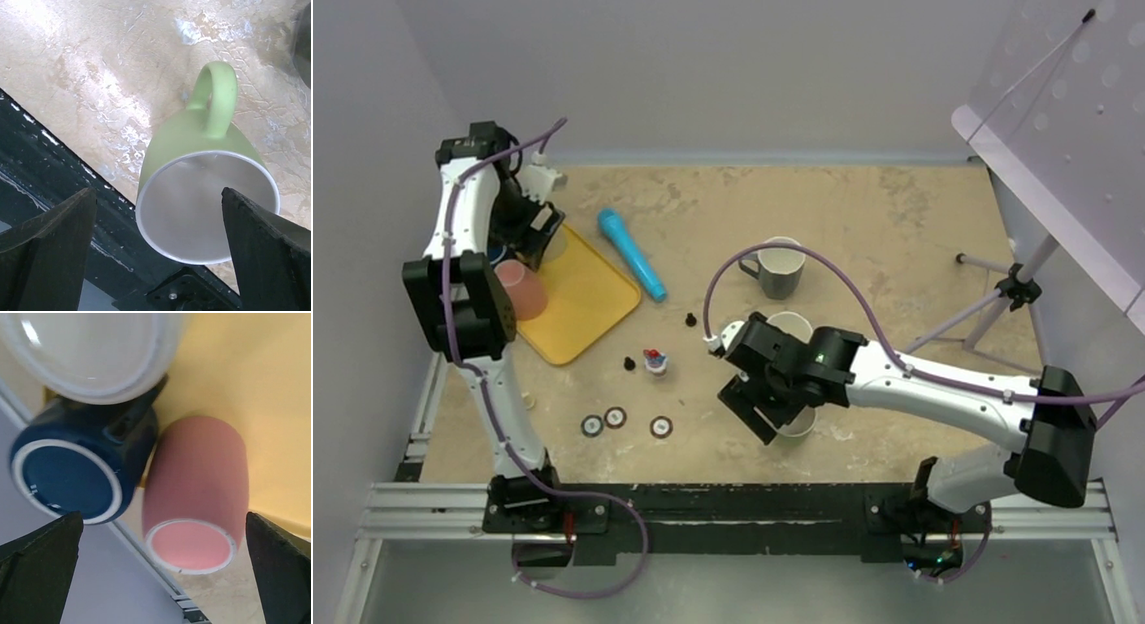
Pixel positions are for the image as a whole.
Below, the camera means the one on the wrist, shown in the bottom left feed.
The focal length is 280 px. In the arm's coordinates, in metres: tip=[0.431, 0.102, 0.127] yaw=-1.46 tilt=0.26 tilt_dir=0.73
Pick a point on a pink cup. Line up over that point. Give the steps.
Pink cup: at (193, 481)
Spot straight below the gripper: (173, 480)
Error right in the image: about 0.013 m
Error up in the image: about 0.002 m
Image right, in the arm's axes = (cos(yaw), sin(yaw)) = (cos(-1.46), sin(-1.46)) = (0.111, -0.994)
Image up, in the arm's axes = (-sin(yaw), cos(yaw)) = (0.994, 0.111)
Move = error right * image right + error up * image up = 0.013 * (0.111, -0.994) + 0.002 * (0.994, 0.111) = (0.003, -0.013) m
Target = tip + move = (0.431, 0.102) + (0.003, -0.013) = (0.434, 0.089) m
Distance to move = sqrt(0.003^2 + (-0.013)^2) = 0.013 m
Lined up already (within 0.02 m)? 0.013 < 0.02, so yes
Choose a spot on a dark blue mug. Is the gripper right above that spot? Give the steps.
Dark blue mug: at (71, 469)
Spot straight below the gripper: (173, 480)
Error right in the image: about -0.060 m
Error up in the image: about 0.009 m
Image right, in the arm's axes = (cos(yaw), sin(yaw)) = (cos(-1.46), sin(-1.46)) = (0.111, -0.994)
Image up, in the arm's axes = (-sin(yaw), cos(yaw)) = (0.994, 0.111)
Move = error right * image right + error up * image up = -0.060 * (0.111, -0.994) + 0.009 * (0.994, 0.111) = (0.002, 0.061) m
Target = tip + move = (0.431, 0.102) + (0.002, 0.061) = (0.433, 0.163) m
Distance to move = sqrt(0.002^2 + 0.061^2) = 0.061 m
Lined up (within 0.02 m)? 0.061 >= 0.02, so no
